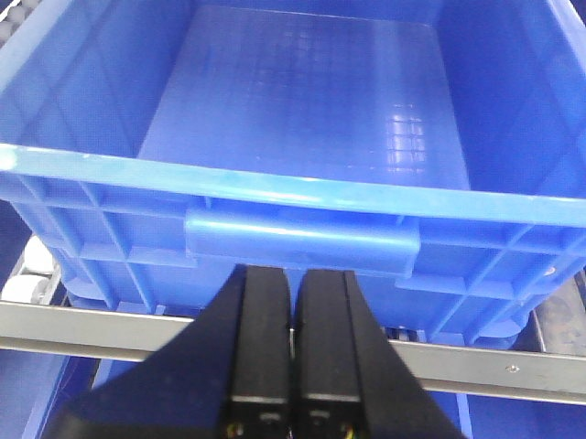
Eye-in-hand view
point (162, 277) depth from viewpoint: 28.3cm
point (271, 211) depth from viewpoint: 20.7cm
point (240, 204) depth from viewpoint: 20.8cm
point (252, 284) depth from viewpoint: 11.0cm
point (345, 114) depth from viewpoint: 46.7cm
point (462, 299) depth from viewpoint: 26.1cm
